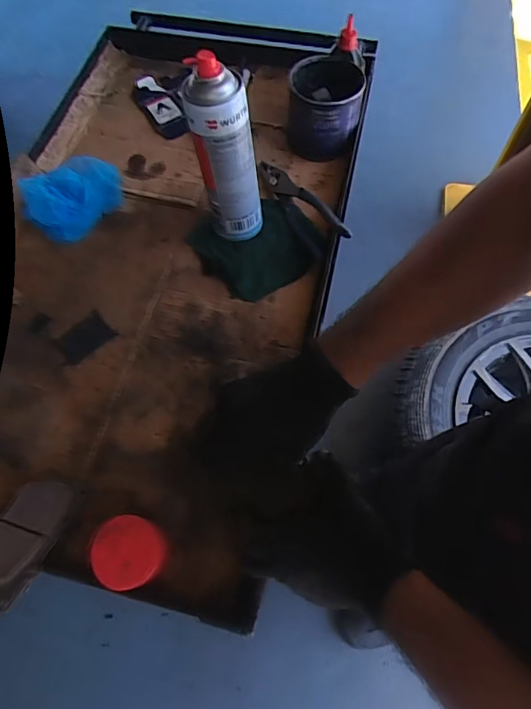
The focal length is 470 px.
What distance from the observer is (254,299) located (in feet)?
1.980

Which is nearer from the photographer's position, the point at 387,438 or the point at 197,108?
the point at 197,108

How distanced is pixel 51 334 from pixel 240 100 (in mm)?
352

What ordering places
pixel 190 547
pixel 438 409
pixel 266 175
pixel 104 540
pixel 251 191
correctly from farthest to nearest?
pixel 438 409
pixel 266 175
pixel 251 191
pixel 190 547
pixel 104 540

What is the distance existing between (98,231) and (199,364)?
25.7cm

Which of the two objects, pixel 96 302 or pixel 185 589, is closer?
pixel 185 589

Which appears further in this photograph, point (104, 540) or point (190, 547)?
point (190, 547)

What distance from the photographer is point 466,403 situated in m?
1.120

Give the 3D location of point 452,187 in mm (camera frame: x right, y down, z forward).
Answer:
(696, -621, 1737)

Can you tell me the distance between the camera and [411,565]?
1.572ft

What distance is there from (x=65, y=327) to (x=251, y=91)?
50.8 centimetres

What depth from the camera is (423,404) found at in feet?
3.643

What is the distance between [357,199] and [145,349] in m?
1.541

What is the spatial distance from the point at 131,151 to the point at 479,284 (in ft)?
1.871

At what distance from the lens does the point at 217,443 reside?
20.45 inches

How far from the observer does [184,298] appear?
0.598 m

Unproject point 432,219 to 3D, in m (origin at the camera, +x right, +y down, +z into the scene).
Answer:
(0.685, -0.554, 1.916)

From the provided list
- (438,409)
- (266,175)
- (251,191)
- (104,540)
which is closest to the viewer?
(104,540)

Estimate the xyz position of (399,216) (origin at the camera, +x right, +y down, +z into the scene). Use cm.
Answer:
(54.4, -56.1, 190.2)

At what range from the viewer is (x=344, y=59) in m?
0.647

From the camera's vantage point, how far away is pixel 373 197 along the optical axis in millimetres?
1886

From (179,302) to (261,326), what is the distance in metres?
0.111

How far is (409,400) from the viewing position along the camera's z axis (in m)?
1.117
